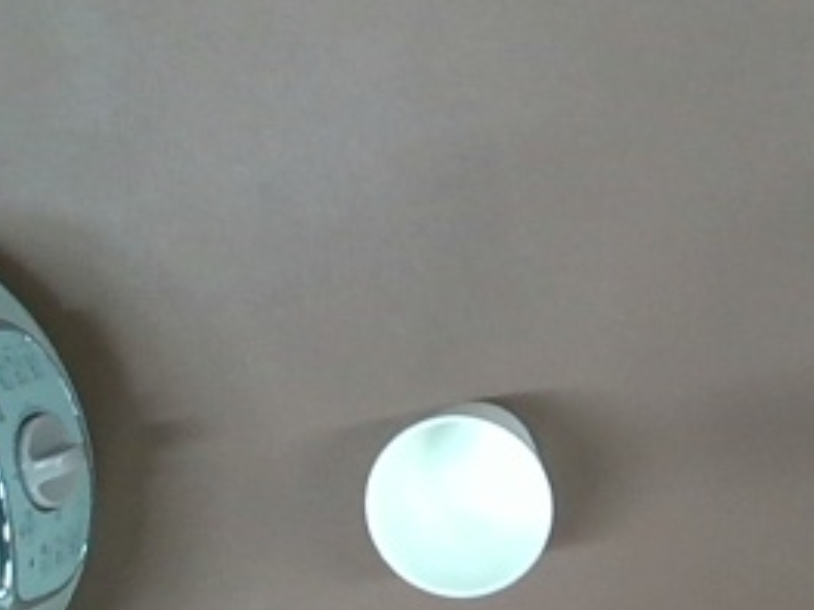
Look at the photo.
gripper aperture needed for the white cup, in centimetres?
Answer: 7.7
